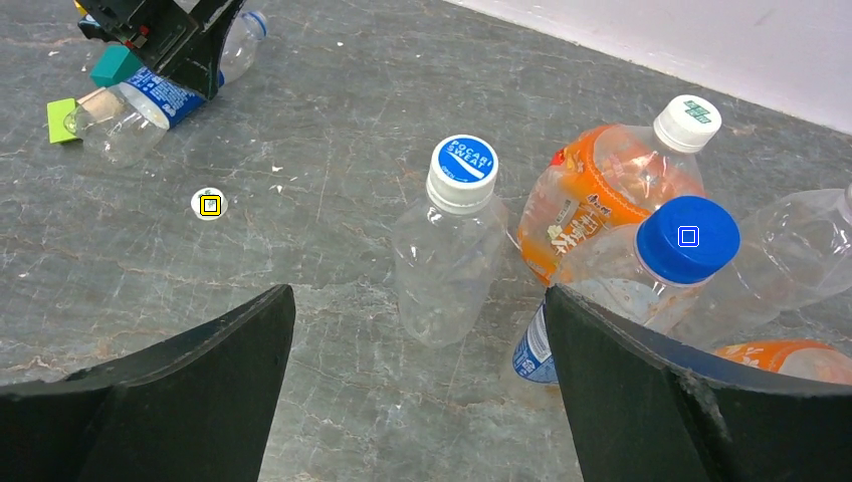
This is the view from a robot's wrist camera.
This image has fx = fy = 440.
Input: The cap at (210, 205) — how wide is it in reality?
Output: 3.0 centimeters
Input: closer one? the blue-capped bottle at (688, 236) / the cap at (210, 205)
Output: The blue-capped bottle
